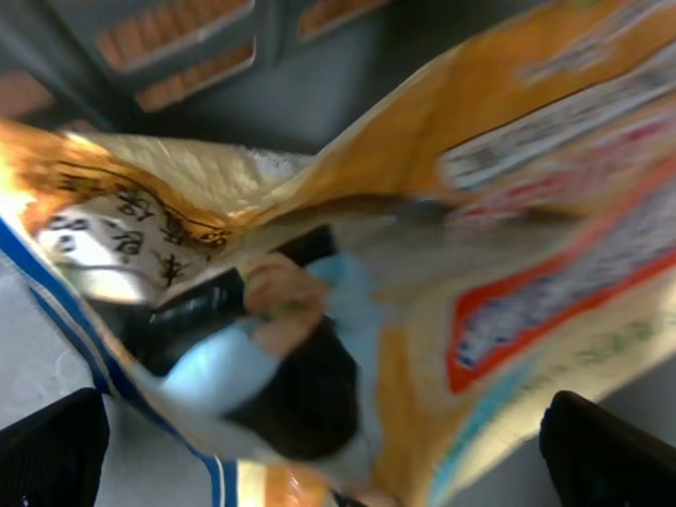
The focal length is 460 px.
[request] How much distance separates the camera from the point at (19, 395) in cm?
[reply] 10.6 centimeters.
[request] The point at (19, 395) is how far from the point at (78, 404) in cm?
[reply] 3.4 centimeters.
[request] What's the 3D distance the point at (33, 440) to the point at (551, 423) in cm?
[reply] 9.5 centimeters.
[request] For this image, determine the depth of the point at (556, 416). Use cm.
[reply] 9.0 centimeters.
